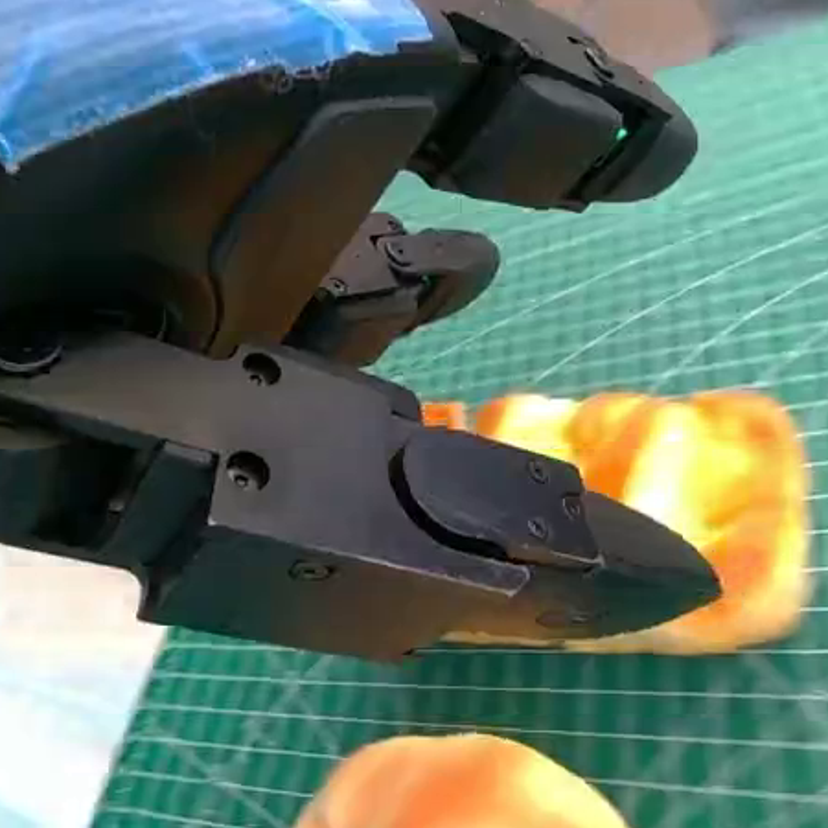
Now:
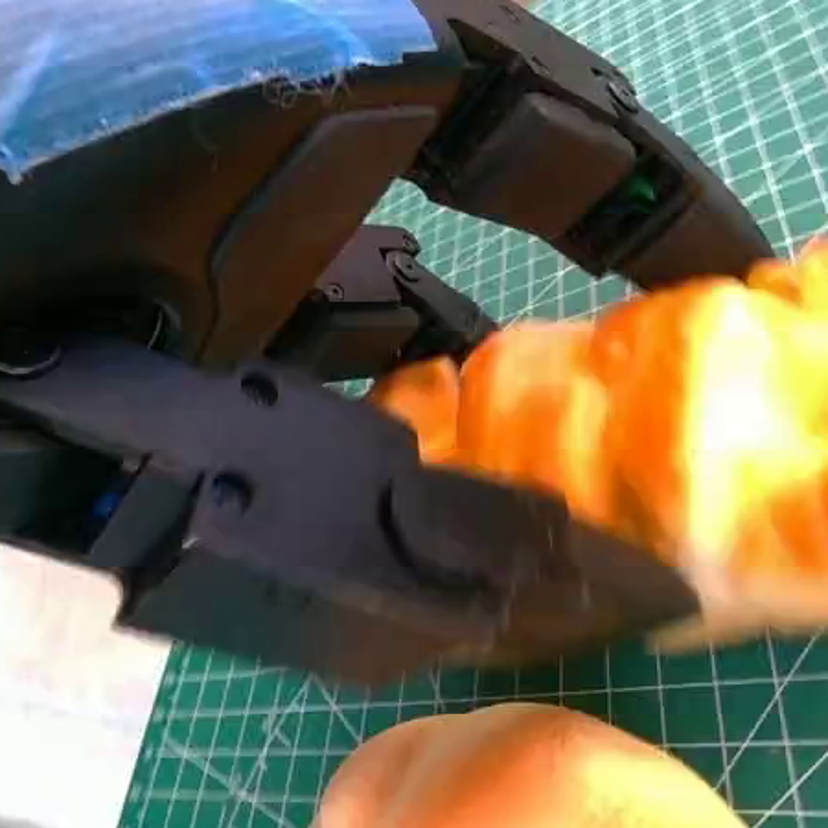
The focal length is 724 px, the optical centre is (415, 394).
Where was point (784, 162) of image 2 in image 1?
[731, 326]
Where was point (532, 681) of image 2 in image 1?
[482, 716]
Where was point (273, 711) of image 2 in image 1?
[253, 713]
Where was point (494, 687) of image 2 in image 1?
[450, 717]
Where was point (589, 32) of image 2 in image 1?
hidden
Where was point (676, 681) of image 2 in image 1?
[594, 730]
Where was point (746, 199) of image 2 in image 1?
[697, 349]
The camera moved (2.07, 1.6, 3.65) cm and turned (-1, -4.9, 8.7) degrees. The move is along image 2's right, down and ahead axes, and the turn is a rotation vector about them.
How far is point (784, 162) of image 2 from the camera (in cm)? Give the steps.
Match in image 1: (731, 326)
Lens distortion: small
Without the rotation = (731, 326) rotated by (1, 4.9, -8.7) degrees = (793, 256)
Parallax in y = 256 − 162 = 94 px
Pixels from centre = 256 − 394 = -138 px
Depth = (focal length × move down − pixels from centre × move ahead) ÷ parallax = (724 × 1.6 − (-138) × 3.65) ÷ 94 = (1158.4 − (-503.7)) ÷ 94 = 1662.1 ÷ 94 = 17.7 cm
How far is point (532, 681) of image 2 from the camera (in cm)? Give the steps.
Match in image 1: (482, 716)
Lens distortion: small
Without the rotation = (482, 716) rotated by (1, 4.9, -8.7) degrees = (592, 687)
Parallax in x = 592 − 532 = 60 px
Pixels from centre = 592 − 415 = 177 px
Depth = (focal length × move right − pixels from centre × move ahead) ÷ parallax = (724 × 2.07 − 177 × 3.65) ÷ 60 = (1498.68 − 646.05) ÷ 60 = 852.63 ÷ 60 = 14.2 cm
